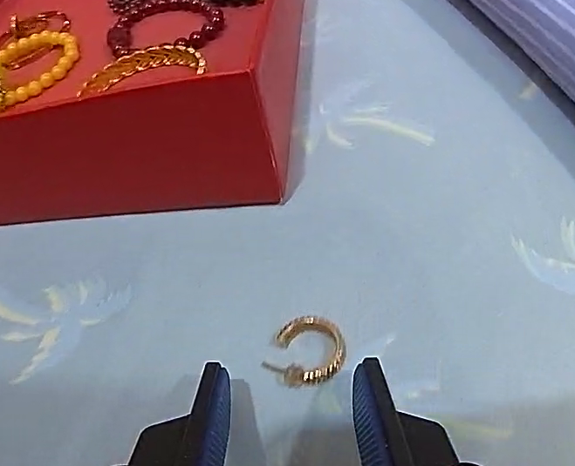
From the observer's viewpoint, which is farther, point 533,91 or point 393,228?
point 533,91

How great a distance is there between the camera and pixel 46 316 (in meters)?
0.156

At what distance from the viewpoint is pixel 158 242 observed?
6.53 inches

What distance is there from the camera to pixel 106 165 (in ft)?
0.515

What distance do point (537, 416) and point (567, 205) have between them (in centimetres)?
6.8

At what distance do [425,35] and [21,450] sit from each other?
8.43 inches

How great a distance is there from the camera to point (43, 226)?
0.592ft

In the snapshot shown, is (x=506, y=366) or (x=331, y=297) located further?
(x=331, y=297)

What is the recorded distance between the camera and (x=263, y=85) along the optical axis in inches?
5.44

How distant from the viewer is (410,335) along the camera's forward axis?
0.132m

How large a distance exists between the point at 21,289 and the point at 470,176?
0.150 m

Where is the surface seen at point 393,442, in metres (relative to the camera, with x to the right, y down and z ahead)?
(0.018, 0.037, 0.088)

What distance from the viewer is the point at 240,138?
0.482 feet

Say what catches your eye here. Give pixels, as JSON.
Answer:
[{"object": "gold hoop earring", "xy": [311, 353]}]

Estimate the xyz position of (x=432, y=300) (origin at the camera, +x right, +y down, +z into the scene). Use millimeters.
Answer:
(38, 18, 137)

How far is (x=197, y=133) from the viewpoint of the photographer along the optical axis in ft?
0.478

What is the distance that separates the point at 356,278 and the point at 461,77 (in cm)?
9.8

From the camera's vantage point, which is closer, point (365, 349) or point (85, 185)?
point (365, 349)
